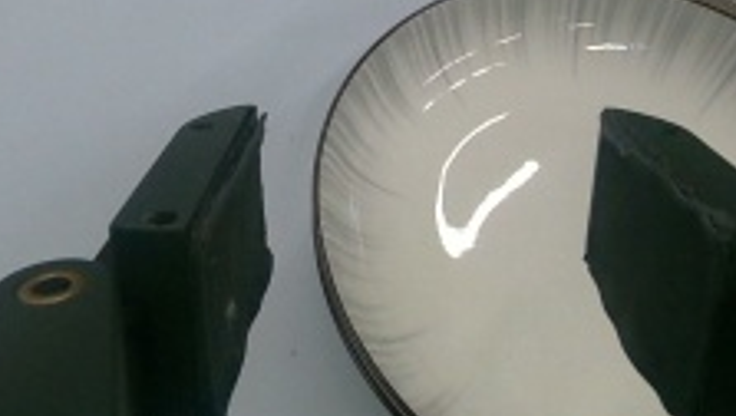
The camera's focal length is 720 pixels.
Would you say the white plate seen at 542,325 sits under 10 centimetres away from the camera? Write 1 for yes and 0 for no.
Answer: 0
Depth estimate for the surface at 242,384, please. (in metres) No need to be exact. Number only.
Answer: 0.21
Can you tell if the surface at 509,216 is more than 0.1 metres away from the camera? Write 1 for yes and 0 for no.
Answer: 1
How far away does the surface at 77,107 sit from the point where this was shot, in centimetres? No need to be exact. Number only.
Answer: 26
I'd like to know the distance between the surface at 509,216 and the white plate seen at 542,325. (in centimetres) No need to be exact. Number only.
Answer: 4
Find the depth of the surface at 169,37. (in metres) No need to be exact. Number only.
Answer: 0.27
